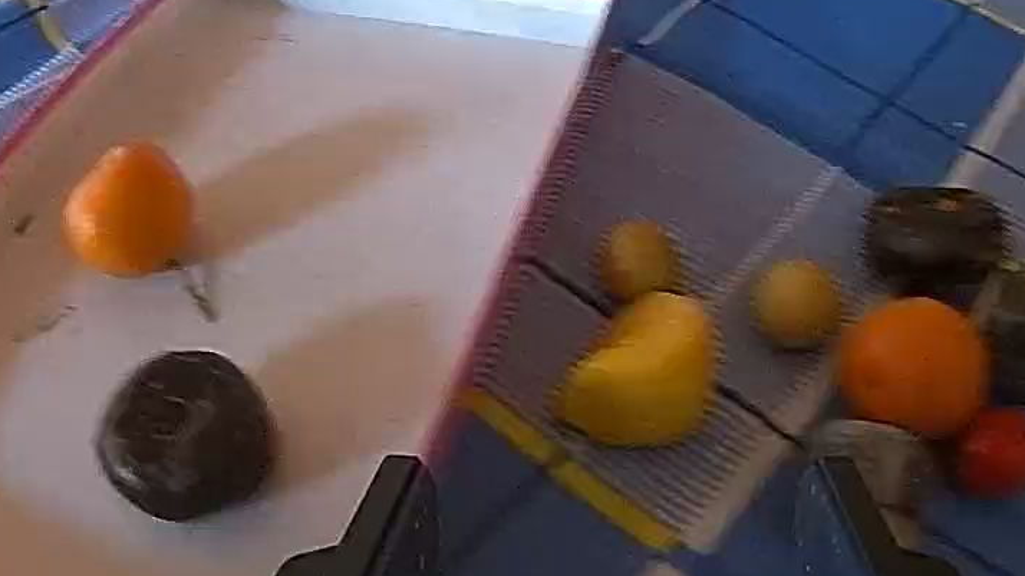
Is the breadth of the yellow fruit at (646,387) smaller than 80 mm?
yes

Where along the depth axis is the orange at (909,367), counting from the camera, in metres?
about 0.223 m

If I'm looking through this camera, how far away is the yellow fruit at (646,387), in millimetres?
about 218 mm

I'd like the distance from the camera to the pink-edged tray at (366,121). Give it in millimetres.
about 313 mm

